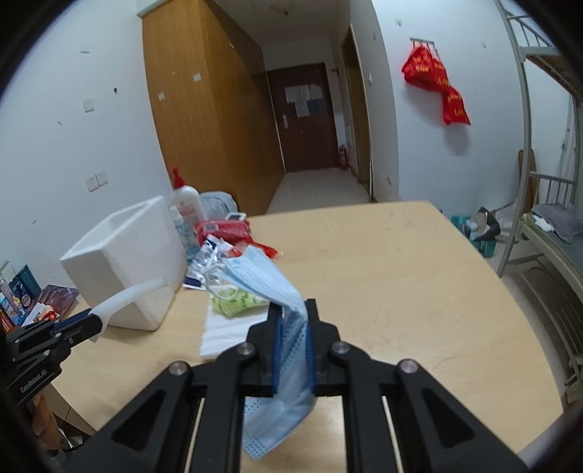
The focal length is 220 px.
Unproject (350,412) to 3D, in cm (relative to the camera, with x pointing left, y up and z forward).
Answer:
(-1.6, -4.5, 4.7)

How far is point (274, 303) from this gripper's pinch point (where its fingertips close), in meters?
0.026

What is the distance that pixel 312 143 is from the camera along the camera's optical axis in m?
3.740

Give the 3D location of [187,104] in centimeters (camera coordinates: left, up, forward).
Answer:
(81.1, 111.8, 133.4)

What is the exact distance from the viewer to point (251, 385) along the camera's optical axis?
6.2cm

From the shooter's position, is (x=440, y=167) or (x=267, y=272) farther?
(x=440, y=167)

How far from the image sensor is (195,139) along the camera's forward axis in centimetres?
149.9

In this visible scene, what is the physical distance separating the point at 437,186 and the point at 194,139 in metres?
1.933

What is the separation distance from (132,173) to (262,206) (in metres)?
1.479

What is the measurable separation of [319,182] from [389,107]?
2.028m

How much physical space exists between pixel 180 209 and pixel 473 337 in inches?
22.99

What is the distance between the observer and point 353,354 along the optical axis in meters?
0.073

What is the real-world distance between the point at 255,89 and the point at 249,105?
0.552m

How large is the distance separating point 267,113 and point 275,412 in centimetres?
368.9

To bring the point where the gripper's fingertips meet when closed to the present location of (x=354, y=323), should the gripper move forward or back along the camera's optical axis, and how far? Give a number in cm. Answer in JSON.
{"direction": "forward", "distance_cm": 13.1}

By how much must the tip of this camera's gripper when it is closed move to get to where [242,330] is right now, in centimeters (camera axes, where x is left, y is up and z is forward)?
(6.5, -6.9, 13.7)

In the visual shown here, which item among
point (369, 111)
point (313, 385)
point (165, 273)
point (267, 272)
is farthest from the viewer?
point (369, 111)

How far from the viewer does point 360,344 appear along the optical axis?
0.231 m

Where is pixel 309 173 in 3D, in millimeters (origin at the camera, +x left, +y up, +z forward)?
(-320, 1339, 3848)

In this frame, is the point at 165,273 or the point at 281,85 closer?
the point at 165,273

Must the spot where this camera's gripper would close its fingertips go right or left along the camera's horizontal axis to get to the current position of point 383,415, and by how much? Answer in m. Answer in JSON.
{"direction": "right", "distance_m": 0.023}

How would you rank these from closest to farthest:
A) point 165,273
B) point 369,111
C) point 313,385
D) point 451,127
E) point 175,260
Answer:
point 313,385, point 165,273, point 175,260, point 451,127, point 369,111

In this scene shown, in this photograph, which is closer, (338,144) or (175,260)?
(175,260)

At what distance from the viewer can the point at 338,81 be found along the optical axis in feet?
9.627

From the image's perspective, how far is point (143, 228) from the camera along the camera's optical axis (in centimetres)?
29.3

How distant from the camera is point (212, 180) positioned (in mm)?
1691

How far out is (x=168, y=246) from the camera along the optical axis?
35.7 centimetres
